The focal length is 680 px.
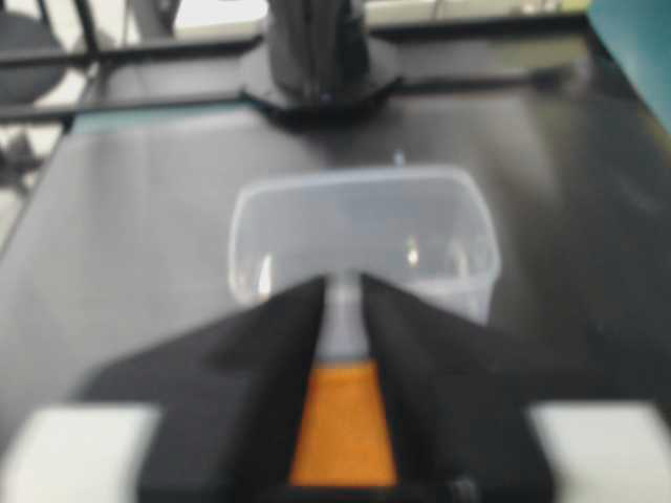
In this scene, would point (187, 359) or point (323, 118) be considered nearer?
point (187, 359)

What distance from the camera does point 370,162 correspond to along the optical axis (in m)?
0.61

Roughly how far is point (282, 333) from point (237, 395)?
23 mm

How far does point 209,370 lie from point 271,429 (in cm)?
1.3

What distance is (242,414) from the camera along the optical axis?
0.260 ft

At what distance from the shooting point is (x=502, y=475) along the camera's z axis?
71 mm

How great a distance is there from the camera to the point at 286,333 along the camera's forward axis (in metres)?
0.10

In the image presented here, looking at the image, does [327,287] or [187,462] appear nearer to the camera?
[187,462]

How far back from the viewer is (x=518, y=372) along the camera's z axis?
0.274ft

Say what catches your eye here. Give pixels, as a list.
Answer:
- towel (341,419)

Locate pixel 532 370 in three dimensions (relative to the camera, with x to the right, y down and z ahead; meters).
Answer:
(0.025, 0.014, 0.085)

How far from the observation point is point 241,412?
79 mm

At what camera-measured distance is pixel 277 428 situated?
81mm

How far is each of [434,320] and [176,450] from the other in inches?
1.85

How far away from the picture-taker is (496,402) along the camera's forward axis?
0.258 feet

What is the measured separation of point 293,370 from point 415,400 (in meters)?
0.02

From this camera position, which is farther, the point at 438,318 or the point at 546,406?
the point at 438,318

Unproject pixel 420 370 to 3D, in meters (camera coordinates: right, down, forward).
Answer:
(0.011, 0.014, 0.087)
